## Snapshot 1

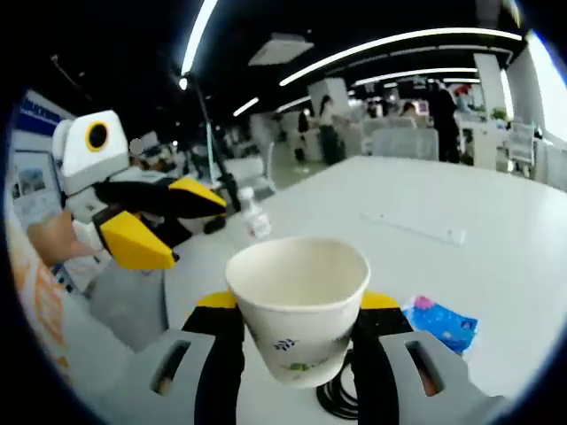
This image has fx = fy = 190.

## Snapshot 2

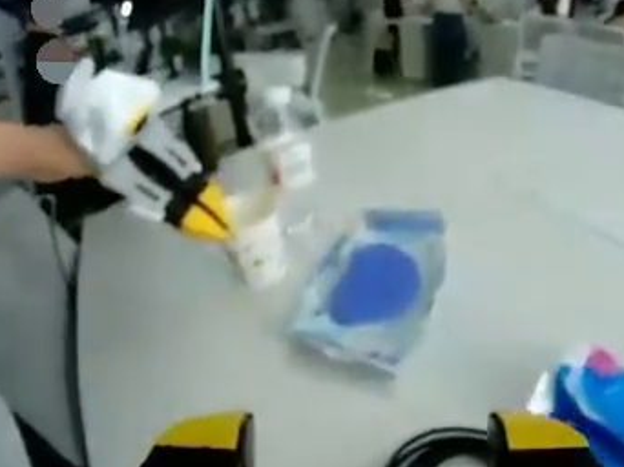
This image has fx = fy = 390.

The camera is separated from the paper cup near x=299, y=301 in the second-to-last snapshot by 10 centimetres.
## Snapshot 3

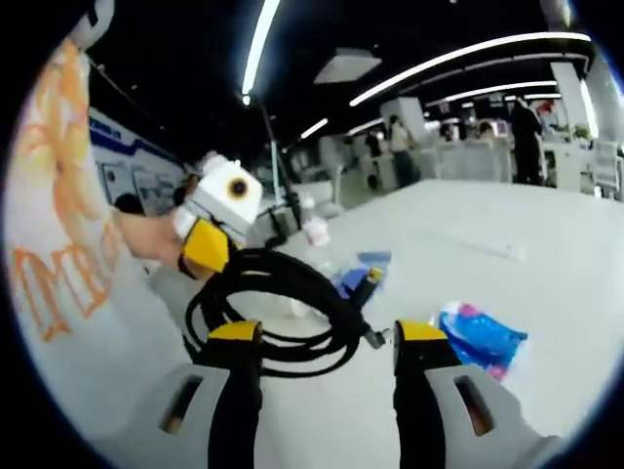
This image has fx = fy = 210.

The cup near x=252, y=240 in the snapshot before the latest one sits 37 centimetres from the camera.
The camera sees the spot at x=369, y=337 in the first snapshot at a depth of 6 centimetres.
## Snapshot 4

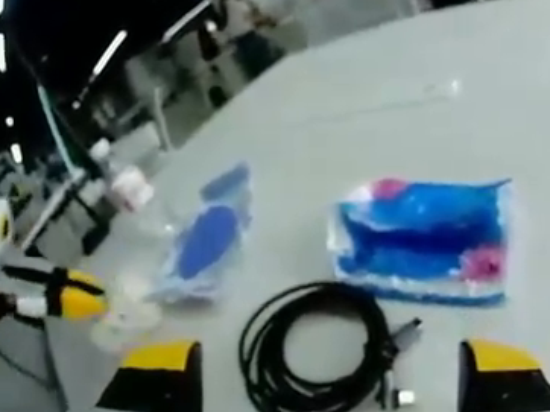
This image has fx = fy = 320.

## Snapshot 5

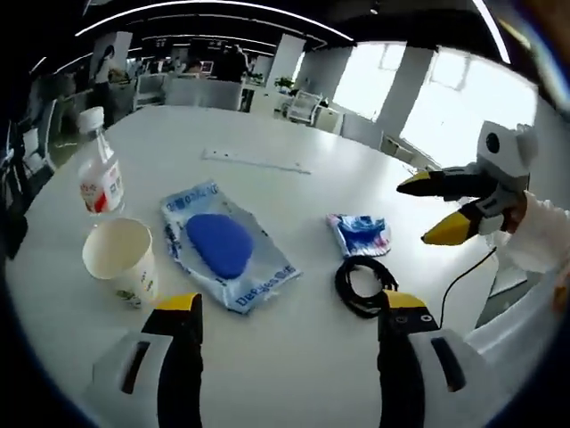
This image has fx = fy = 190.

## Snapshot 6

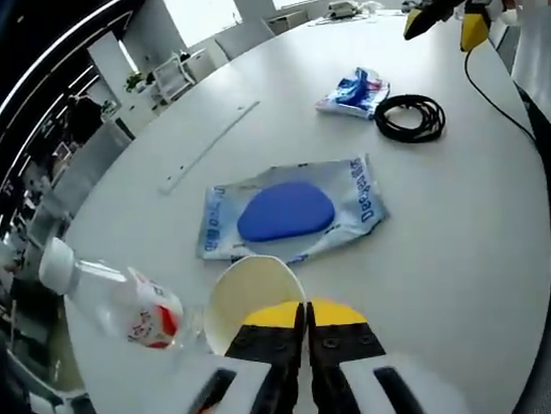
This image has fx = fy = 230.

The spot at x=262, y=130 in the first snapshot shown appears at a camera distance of 465 centimetres.
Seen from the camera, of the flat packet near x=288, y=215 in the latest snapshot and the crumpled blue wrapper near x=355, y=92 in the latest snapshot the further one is the crumpled blue wrapper.
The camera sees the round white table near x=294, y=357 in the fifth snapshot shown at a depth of 16 centimetres.
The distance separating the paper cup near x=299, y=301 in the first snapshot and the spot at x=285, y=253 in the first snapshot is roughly 3 centimetres.
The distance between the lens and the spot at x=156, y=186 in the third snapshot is 277 centimetres.
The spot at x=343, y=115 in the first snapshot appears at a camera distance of 363 centimetres.
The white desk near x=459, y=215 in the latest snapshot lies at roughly 17 centimetres from the camera.
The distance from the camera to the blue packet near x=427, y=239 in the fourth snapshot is 20 centimetres.
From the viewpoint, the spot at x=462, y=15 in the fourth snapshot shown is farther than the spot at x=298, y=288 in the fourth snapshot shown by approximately 35 centimetres.
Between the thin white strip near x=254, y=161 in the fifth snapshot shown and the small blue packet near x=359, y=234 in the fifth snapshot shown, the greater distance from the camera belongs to the thin white strip.
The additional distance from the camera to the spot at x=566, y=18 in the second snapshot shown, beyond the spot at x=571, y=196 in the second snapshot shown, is 157 centimetres.
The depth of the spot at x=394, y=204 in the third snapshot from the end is 26 centimetres.
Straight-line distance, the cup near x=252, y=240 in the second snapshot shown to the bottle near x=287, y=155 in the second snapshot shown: 11 centimetres.
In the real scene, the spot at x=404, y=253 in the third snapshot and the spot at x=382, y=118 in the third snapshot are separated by 465 centimetres, point to point.
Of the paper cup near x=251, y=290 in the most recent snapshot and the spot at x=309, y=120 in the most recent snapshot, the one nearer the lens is the paper cup near x=251, y=290 in the most recent snapshot.
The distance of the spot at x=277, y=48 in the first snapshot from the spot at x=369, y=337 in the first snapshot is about 363 centimetres.
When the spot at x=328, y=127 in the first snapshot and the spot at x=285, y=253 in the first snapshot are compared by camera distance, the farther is the spot at x=328, y=127 in the first snapshot.
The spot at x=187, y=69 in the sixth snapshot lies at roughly 265 centimetres from the camera.
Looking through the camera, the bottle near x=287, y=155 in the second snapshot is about 42 centimetres away.
